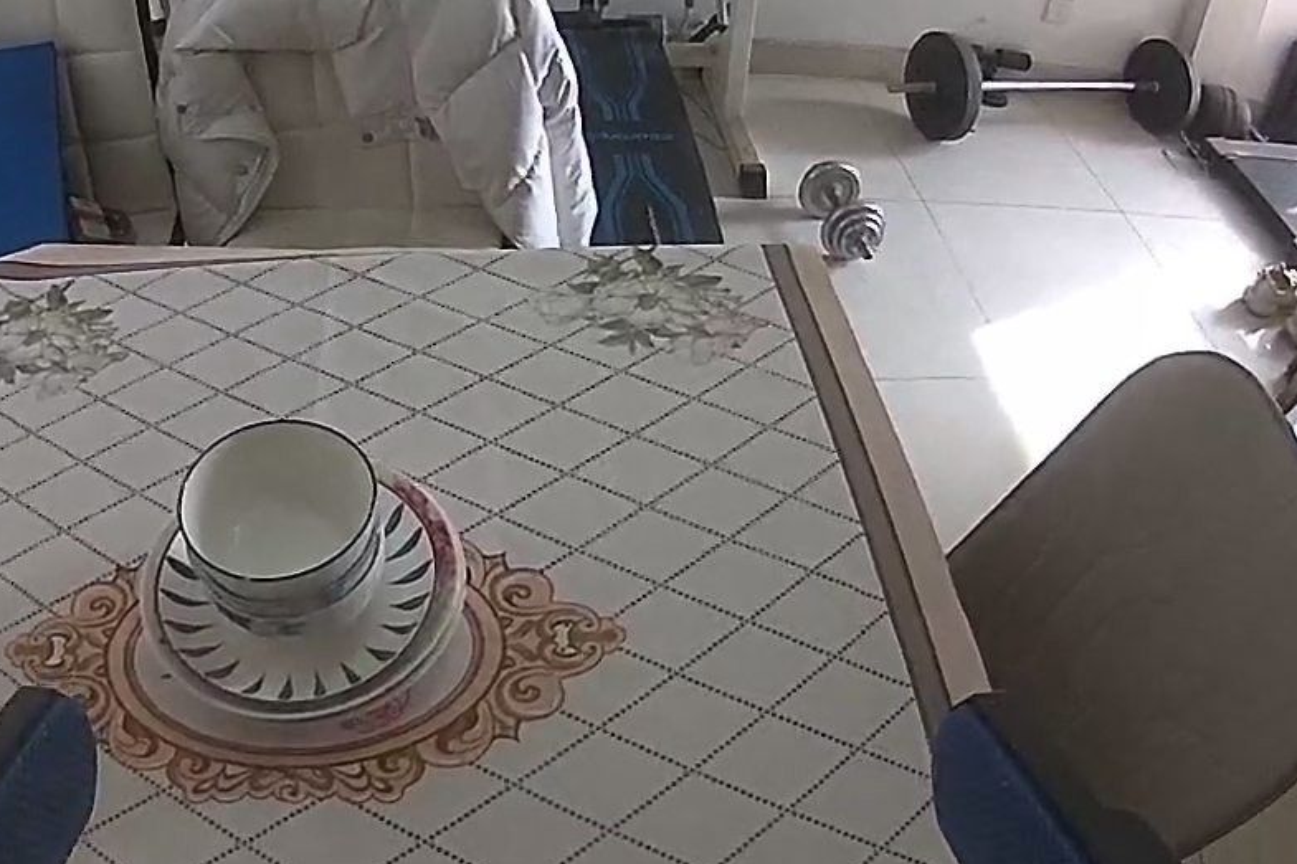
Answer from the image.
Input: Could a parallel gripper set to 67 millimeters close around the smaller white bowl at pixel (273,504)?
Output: No
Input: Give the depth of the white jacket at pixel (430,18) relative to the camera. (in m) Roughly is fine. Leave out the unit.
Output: 1.27
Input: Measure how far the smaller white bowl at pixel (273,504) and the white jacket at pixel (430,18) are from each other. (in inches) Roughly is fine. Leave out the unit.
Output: 36
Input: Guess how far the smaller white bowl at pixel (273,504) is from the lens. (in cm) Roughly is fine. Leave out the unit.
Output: 58
